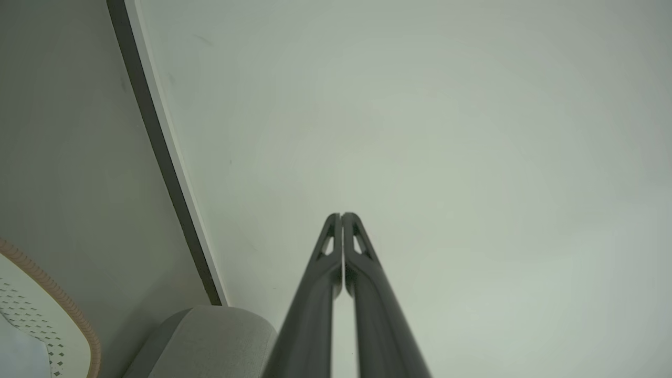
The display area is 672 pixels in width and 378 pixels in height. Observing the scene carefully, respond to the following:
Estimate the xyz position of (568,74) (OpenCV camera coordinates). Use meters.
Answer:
(0.501, -0.273, 0.528)

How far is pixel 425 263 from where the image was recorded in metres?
0.813

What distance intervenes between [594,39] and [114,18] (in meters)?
1.000

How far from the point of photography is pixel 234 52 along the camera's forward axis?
0.538 metres

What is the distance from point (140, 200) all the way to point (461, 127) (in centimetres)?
80.0

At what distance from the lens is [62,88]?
42.3 cm

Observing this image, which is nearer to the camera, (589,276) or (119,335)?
(119,335)

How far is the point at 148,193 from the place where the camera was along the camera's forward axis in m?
0.646

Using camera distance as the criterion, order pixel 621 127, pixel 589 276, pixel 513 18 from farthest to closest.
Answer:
pixel 589 276, pixel 621 127, pixel 513 18

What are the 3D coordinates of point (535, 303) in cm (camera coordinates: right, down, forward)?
(70.5, 36.8, 88.4)

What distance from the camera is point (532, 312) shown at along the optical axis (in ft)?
2.974

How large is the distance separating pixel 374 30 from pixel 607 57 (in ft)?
1.641

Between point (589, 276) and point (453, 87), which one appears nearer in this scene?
point (453, 87)

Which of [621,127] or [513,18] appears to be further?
[621,127]

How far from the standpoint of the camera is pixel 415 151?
634 mm

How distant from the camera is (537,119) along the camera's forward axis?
579mm

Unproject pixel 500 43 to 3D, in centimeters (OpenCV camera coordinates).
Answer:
(33.6, -32.3, 51.2)

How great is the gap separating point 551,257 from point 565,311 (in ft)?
1.016

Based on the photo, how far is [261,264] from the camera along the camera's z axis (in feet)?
2.764

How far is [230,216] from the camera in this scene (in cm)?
75.0

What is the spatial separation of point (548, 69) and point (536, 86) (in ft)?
0.130

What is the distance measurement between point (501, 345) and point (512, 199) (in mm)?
711

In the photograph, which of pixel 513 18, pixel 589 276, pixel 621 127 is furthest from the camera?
pixel 589 276
